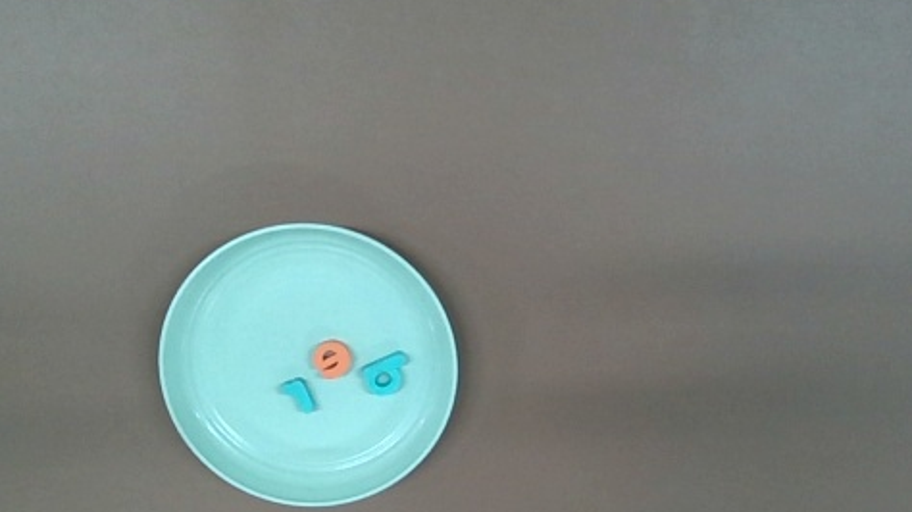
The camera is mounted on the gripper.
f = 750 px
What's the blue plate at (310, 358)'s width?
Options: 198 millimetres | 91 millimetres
198 millimetres
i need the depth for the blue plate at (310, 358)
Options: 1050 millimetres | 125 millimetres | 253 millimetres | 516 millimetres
516 millimetres
